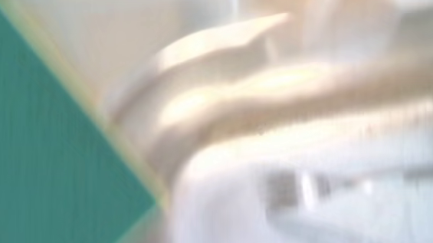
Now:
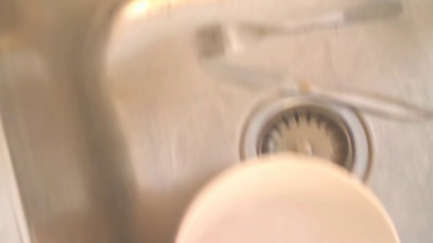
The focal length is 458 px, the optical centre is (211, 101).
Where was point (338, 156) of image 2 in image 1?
out of view
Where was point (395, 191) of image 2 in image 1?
out of view
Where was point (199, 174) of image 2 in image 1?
out of view
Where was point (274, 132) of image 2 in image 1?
out of view
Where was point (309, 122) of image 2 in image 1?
out of view
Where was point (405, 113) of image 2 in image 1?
out of view
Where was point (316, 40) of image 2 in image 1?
[391, 198]
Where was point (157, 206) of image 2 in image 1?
out of view
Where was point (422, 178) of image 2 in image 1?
out of view
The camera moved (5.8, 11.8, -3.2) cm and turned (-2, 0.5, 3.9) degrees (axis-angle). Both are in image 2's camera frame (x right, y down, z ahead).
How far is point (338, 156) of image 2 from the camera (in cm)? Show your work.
In image 1: out of view, so can't triangulate
Depth ≈ 43.0 cm
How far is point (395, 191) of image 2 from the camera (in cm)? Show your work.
In image 1: out of view, so can't triangulate
Depth ≈ 43.0 cm
